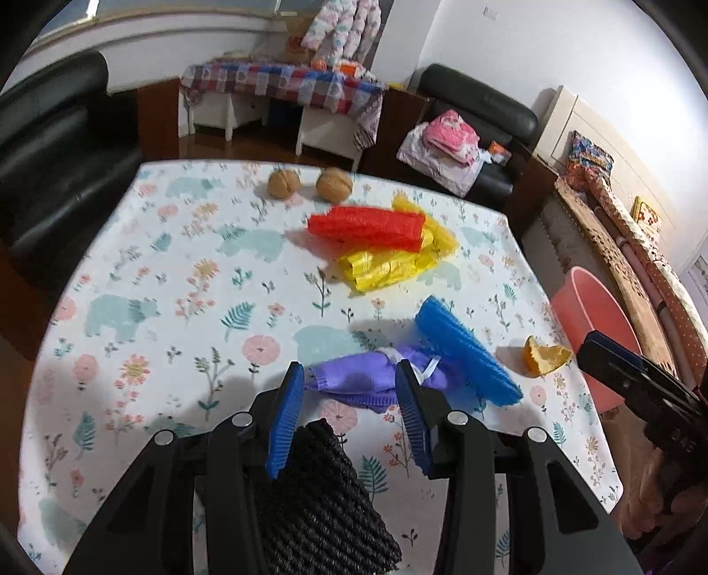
The difference in camera distance, the floral tablecloth seen at (177, 274) minus the crumpled purple bag seen at (354, 378), is four centimetres.
The camera sees the orange peel seen at (544, 354) at a depth of twenty-one centimetres.
The real-world distance between the orange peel seen at (544, 354) and the floral tablecloth seen at (177, 274) is approximately thirty-three centimetres.
